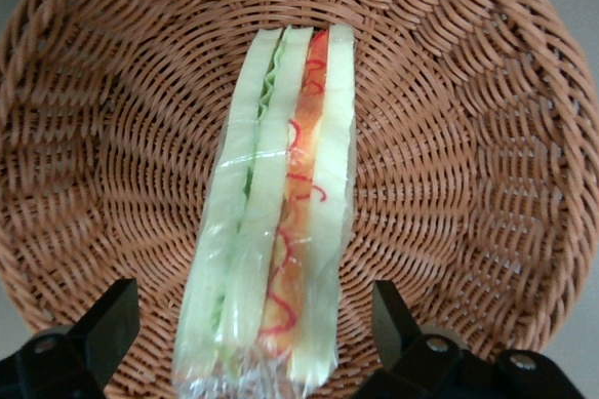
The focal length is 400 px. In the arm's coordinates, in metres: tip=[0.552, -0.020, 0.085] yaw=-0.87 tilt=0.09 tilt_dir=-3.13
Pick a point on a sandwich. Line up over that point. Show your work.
Sandwich: at (276, 235)
Where the gripper would land: (258, 285)
Error right in the picture ≈ 0.010 m
Error up in the picture ≈ 0.033 m
Picture right, in the arm's axes = (cos(yaw), sin(yaw)) = (cos(-0.87), sin(-0.87)) = (0.645, -0.764)
Picture up, in the arm's axes = (-sin(yaw), cos(yaw)) = (0.764, 0.645)
Move = error right × picture right + error up × picture up = 0.010 × (0.645, -0.764) + 0.033 × (0.764, 0.645) = (0.032, 0.014) m
Target = tip + move = (0.552, -0.020) + (0.032, 0.014) = (0.584, -0.006) m
Length of the move = √(0.032² + 0.014²) = 0.035 m
Lined up already (within 0.02 m)? 0.035 ≥ 0.02, so no
